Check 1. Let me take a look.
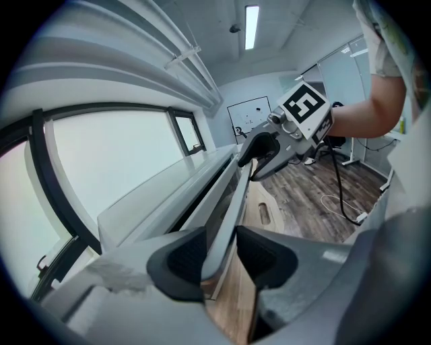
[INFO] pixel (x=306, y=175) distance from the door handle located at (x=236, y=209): 2.04 meters
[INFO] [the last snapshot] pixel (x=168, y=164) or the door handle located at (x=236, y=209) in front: the door handle located at (x=236, y=209)
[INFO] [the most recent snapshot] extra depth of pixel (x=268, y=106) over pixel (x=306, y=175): 0.77 meters
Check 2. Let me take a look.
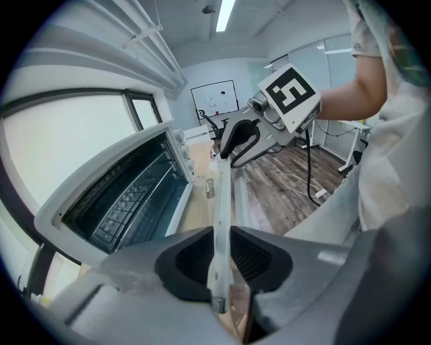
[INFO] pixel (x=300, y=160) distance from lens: 1.46 meters
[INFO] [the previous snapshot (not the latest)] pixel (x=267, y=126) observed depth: 0.18 meters
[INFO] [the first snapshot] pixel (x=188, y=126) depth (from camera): 1.97 meters
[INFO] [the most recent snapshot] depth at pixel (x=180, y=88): 2.10 meters
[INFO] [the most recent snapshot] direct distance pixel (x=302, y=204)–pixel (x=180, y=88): 3.45 meters
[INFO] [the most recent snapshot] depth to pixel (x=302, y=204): 0.90 meters
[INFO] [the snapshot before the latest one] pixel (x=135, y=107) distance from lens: 0.84 meters
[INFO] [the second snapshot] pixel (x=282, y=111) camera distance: 0.11 meters
